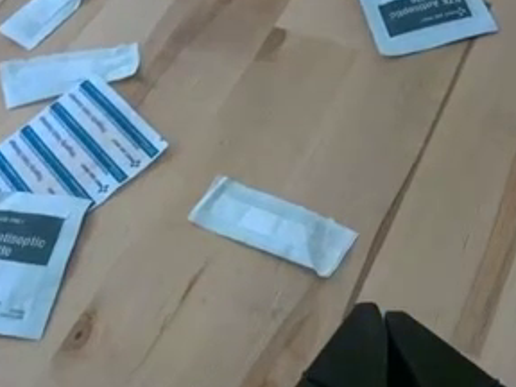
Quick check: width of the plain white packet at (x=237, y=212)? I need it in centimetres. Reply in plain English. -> 2.0 centimetres or so.
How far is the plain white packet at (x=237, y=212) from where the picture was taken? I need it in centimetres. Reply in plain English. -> Its depth is about 21.5 centimetres.
